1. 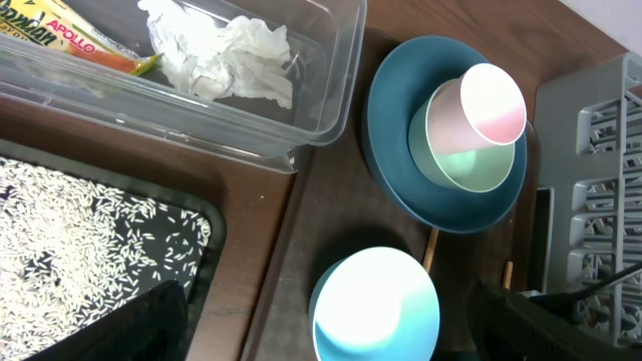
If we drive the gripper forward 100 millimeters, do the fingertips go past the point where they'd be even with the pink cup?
no
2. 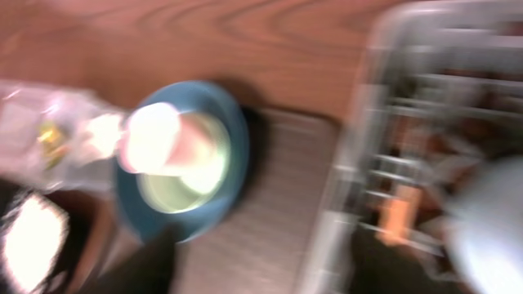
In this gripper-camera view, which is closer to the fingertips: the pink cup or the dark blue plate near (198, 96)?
pink cup
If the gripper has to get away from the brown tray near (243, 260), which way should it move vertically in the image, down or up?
up
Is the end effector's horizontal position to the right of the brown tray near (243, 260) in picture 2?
yes
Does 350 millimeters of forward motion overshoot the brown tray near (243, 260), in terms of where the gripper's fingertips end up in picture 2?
yes
